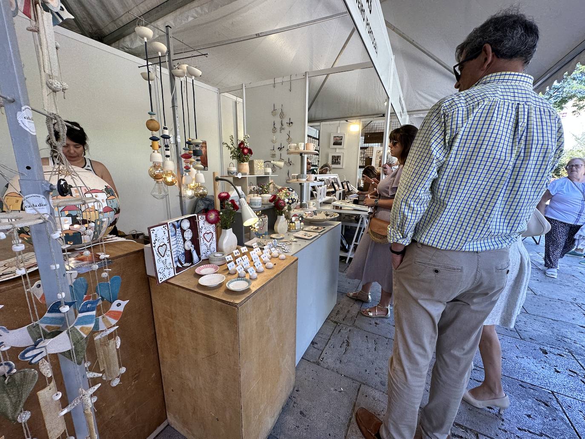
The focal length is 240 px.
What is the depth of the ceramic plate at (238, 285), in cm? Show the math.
Opposite edges: (226, 283), (251, 283)
Real size ≈ 10.5 cm
Apparent size = 251 - 226 = 25 px
Depth = focal length × real size / apparent size = 240 × 10.5 / 25 = 100.8 cm
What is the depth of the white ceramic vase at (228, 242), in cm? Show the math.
Opposite edges: (227, 229), (227, 254)
Real size ≈ 14.1 cm
Apparent size = 254 - 229 = 25 px
Depth = focal length × real size / apparent size = 240 × 14.1 / 25 = 135.4 cm
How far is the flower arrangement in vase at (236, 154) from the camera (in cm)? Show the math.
Opposite edges: (229, 136), (249, 173)
Real size ≈ 37.9 cm
Apparent size = √((249 - 229)² + (173 - 136)²) = 42 px
Depth = focal length × real size / apparent size = 240 × 37.9 / 42 = 216.6 cm
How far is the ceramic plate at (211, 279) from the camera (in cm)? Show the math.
Opposite edges: (198, 283), (225, 277)
Real size ≈ 11.8 cm
Apparent size = √((225 - 198)² + (283 - 277)²) = 28 px
Depth = focal length × real size / apparent size = 240 × 11.8 / 28 = 101.1 cm
